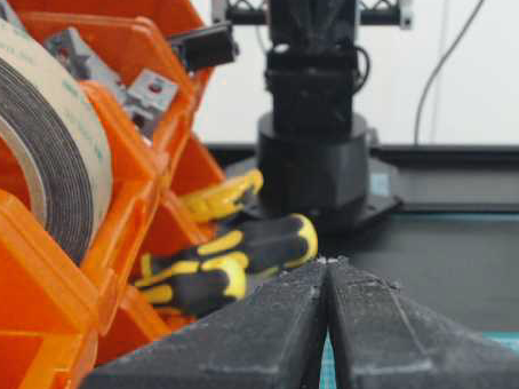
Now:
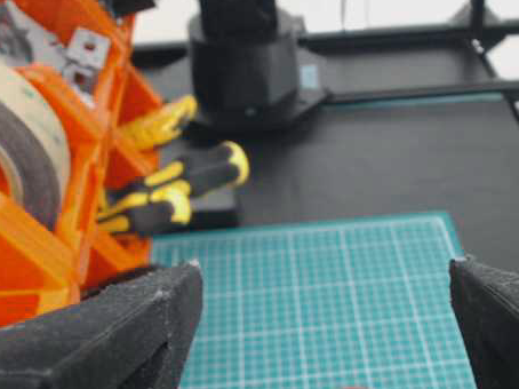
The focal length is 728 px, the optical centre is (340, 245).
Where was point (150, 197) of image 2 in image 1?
[201, 266]
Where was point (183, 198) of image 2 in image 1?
[239, 271]
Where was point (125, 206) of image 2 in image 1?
[170, 274]
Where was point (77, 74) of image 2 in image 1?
[136, 116]
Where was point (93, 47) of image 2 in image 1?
[158, 89]
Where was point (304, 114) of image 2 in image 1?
[373, 219]
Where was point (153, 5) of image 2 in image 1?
[232, 59]
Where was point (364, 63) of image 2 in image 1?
[436, 177]
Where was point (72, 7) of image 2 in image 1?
[142, 46]
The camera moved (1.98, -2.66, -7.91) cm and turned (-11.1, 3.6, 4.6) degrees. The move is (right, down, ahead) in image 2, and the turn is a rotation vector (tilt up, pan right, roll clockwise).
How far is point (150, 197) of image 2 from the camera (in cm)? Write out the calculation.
In image 1: (201, 266)
Lens distortion: small
Corrected for the turn = (201, 266) rotated by (11.1, -3.6, -4.6) degrees = (147, 137)
Parallax in y = 137 - 197 = -60 px
Pixels from centre = 137 - 245 = -108 px
Depth = (focal length * move down - pixels from centre * move ahead) / parallax = (728 * (-2.66) - (-108) * (-7.91)) / (-60) = (-1936.48 - 854.28) / (-60) = -2790.76 / (-60) = 46.5 cm
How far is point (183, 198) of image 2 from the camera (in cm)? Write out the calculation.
In image 1: (239, 271)
Lens distortion: small
Corrected for the turn = (239, 271) rotated by (11.1, -3.6, -4.6) degrees = (187, 139)
Parallax in y = 139 - 198 = -59 px
Pixels from centre = 139 - 245 = -106 px
Depth = (focal length * move down - pixels from centre * move ahead) / parallax = (728 * (-2.66) - (-106) * (-7.91)) / (-59) = (-1936.48 - 838.46) / (-59) = -2774.94 / (-59) = 47.0 cm
